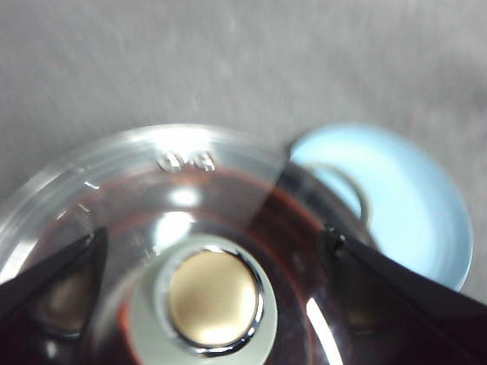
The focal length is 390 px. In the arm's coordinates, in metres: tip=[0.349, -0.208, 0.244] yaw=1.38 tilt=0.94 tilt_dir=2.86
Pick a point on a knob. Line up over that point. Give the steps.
Knob: at (213, 299)
Going straight down, the gripper lands at: (204, 273)
Offset right in the picture ≈ 0.004 m
Offset up in the picture ≈ -0.010 m
Picture right, in the arm's axes = (cos(yaw), sin(yaw)) = (cos(1.38), sin(1.38)) = (0.190, 0.982)
Picture up, in the arm's axes = (-sin(yaw), cos(yaw)) = (-0.982, 0.190)
Move = offset right × picture right + offset up × picture up = 0.004 × (0.190, 0.982) + (-0.010) × (-0.982, 0.190) = (0.011, 0.002) m
Goal = tip + move = (0.349, -0.208) + (0.011, 0.002) = (0.360, -0.206) m
Length of the move = √(0.011² + 0.002²) = 0.011 m
Lined up before moving (within 0.02 m)? 0.011 < 0.02, so yes
